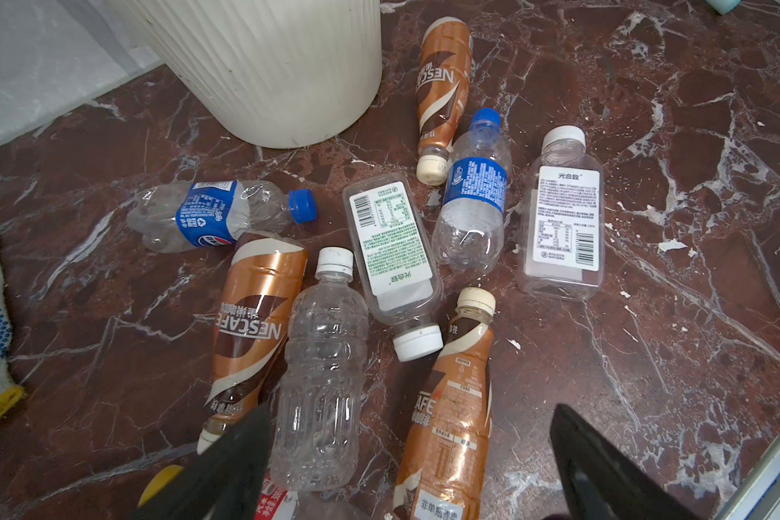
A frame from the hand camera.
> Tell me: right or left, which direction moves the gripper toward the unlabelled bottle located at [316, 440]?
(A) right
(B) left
(B) left
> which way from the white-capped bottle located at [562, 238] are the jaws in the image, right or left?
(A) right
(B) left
(B) left
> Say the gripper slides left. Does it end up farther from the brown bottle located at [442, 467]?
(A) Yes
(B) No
(A) Yes
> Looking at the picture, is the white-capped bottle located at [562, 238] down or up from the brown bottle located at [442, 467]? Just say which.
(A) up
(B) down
(A) up
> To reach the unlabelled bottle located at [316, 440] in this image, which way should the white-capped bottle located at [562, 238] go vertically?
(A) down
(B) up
(A) down
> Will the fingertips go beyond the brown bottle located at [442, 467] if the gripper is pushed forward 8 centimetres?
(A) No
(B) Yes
(B) Yes
